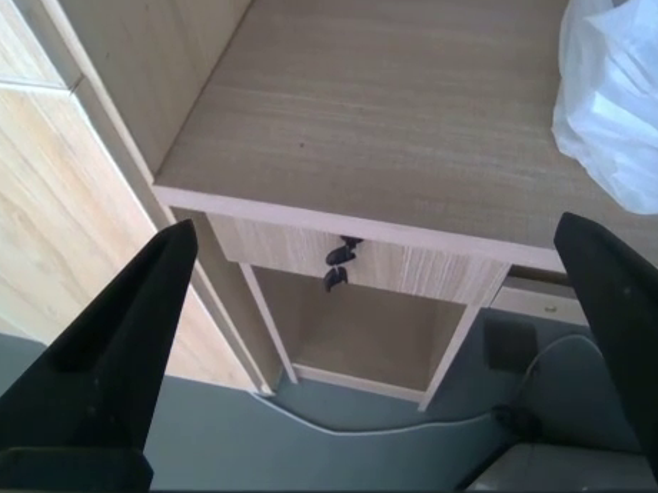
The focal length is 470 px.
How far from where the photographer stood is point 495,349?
3.211 ft

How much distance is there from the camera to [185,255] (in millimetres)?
121

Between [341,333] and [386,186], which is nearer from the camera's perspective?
[386,186]

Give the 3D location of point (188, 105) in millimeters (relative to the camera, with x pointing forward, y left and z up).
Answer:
(424, 128, 128)

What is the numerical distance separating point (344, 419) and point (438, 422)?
0.185 metres

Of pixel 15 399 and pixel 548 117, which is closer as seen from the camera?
pixel 15 399

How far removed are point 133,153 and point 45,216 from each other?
149mm

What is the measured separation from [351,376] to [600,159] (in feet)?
2.025

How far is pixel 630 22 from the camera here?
0.298m

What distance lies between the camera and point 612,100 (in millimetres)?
324

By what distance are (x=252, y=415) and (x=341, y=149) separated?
0.703 metres

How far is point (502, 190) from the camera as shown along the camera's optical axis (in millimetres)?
373

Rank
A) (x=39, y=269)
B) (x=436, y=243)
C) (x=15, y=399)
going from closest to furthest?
(x=15, y=399) < (x=436, y=243) < (x=39, y=269)

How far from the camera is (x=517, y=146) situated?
398mm

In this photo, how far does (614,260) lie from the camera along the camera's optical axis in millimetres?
104

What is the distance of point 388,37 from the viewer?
47.4cm

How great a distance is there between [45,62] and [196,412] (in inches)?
31.98

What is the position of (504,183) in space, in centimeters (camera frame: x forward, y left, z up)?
(37.7, -14.1, 5.0)

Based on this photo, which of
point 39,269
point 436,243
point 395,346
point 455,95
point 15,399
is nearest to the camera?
point 15,399

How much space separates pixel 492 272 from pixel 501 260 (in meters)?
0.021

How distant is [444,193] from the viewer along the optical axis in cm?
37.3

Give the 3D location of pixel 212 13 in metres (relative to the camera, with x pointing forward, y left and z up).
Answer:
(0.440, 0.110, 0.219)

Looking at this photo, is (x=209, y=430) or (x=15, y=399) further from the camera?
(x=209, y=430)
